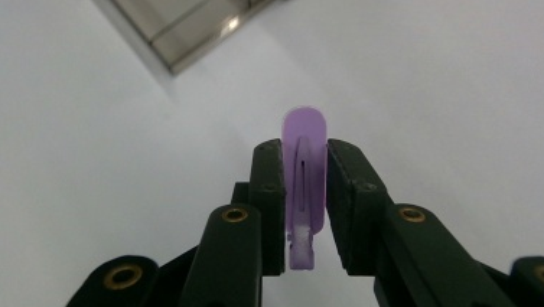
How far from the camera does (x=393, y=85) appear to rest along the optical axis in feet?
0.599

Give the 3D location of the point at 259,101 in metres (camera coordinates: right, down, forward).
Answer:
(-0.007, -0.030, 0.183)

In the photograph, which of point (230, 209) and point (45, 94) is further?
point (45, 94)

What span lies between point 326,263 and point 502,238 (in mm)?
93

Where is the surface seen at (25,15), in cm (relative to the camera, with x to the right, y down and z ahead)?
(-15.9, -8.9, 20.3)

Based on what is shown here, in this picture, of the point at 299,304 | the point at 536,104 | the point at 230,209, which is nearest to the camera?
the point at 230,209

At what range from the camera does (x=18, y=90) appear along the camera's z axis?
0.189 meters

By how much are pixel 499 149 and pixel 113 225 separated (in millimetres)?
215

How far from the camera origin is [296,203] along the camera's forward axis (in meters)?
0.093

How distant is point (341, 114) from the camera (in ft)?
0.587

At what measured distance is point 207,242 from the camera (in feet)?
0.204

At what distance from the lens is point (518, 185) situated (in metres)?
0.166

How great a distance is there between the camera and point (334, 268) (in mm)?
158

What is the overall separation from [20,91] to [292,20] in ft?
0.555

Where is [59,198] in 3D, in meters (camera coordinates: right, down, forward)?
(-0.115, 0.024, 0.172)

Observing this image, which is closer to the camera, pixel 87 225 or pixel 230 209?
pixel 230 209

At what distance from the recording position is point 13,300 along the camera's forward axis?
159mm

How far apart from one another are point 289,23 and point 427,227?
16.3cm

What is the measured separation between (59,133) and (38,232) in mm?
55

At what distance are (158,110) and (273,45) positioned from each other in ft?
0.260

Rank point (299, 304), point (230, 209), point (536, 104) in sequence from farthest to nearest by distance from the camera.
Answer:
point (536, 104), point (299, 304), point (230, 209)

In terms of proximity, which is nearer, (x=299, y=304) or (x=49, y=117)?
(x=299, y=304)

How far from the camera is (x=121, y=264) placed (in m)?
0.060
